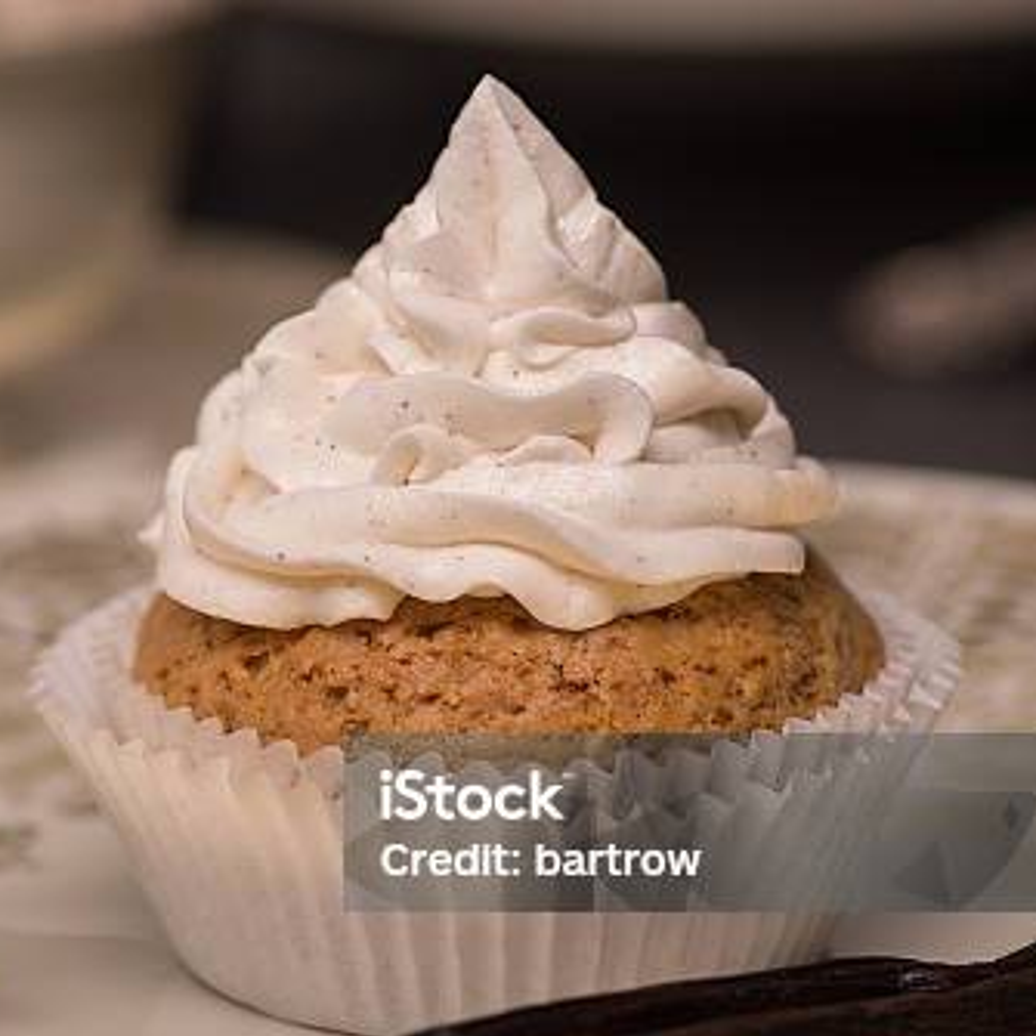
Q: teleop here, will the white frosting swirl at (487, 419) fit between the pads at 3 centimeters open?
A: no
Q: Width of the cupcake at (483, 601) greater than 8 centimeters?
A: no
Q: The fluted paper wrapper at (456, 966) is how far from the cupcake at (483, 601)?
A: 2.8 centimeters
